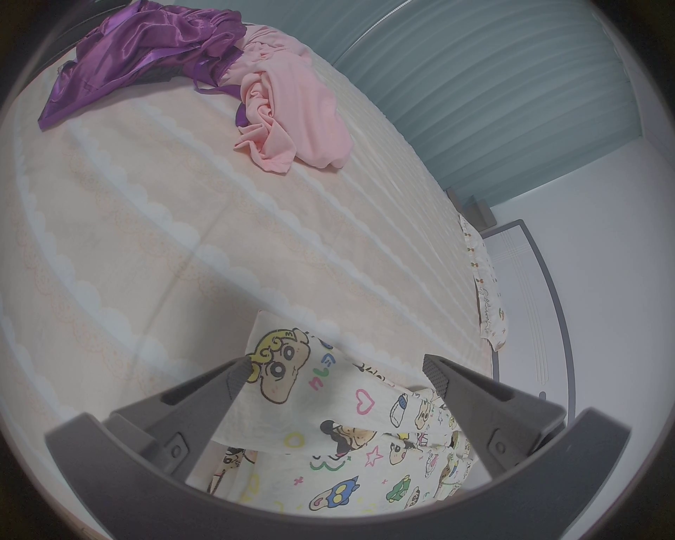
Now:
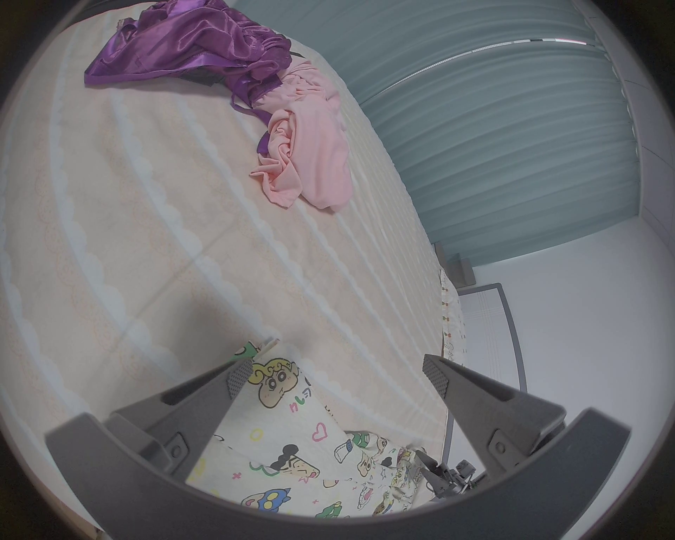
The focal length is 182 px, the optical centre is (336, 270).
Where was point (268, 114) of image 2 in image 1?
[237, 86]
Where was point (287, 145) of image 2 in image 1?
[266, 105]
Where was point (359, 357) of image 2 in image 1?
[401, 318]
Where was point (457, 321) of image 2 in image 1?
[487, 265]
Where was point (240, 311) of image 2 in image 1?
[261, 296]
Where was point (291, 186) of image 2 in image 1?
[283, 148]
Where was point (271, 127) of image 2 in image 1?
[244, 95]
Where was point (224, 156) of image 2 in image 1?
[201, 138]
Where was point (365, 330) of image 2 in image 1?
[401, 289]
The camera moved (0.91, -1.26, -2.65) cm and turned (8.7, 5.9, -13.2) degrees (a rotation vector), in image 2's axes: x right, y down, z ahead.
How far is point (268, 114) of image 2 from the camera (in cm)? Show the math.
Match in image 1: (237, 86)
Lens distortion: too large to triangulate
Estimated depth ≈ 21.2 cm
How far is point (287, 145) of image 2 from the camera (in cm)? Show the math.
Match in image 1: (266, 105)
Lens distortion: too large to triangulate
Estimated depth ≈ 18.7 cm
